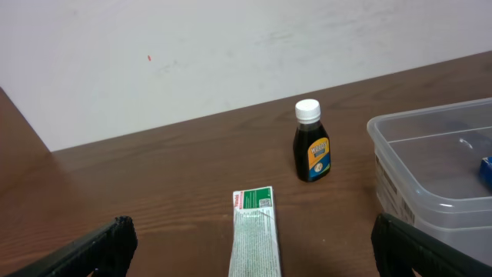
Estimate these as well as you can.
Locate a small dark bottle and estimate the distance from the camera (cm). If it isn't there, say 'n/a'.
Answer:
(312, 146), 31.9cm
